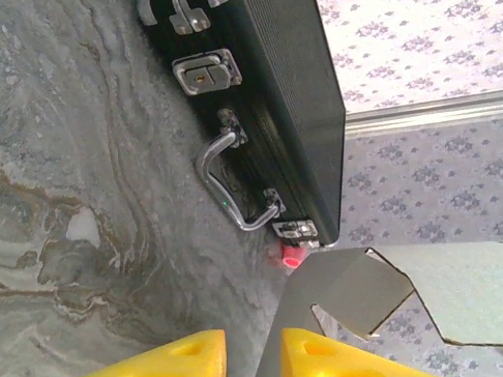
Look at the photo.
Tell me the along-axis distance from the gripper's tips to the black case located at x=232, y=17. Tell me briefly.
Estimated 18.0 centimetres.
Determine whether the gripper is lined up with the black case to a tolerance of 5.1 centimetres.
No
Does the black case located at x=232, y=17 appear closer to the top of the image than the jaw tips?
Yes.
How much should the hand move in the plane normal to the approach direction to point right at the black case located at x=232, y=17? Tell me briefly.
Move 1.1 centimetres left and 6.6 centimetres up.
